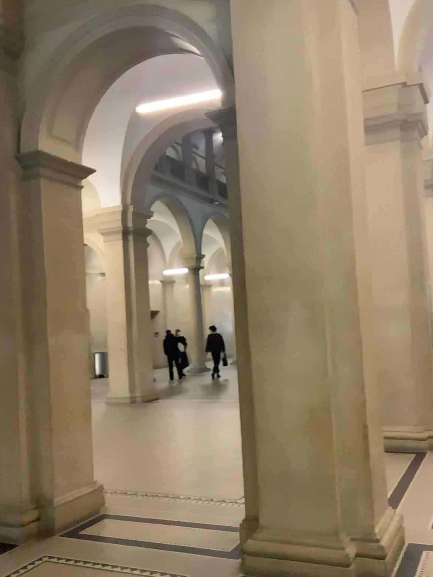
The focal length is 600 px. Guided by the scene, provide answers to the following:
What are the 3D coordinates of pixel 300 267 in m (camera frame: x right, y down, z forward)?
(0.55, -0.14, 3.90)

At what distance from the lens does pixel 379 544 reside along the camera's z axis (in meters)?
3.88

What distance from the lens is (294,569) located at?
12.2 ft

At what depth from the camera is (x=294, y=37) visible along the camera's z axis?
405 centimetres

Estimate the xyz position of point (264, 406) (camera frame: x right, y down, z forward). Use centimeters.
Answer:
(32, 79, 397)

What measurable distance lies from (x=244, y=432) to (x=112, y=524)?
1634mm

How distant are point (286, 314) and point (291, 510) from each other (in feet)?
4.18

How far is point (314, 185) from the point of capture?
392 centimetres

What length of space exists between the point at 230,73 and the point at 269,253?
4.46 feet

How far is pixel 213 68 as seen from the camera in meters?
4.42

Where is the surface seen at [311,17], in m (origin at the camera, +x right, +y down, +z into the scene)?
(0.65, -1.83, 4.09)

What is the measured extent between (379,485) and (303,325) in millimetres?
1188

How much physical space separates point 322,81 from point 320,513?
2853 mm

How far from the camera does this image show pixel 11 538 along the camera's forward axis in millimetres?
4523

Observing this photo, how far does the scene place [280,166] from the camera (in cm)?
400

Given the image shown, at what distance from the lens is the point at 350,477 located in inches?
152

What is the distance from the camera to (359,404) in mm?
3924
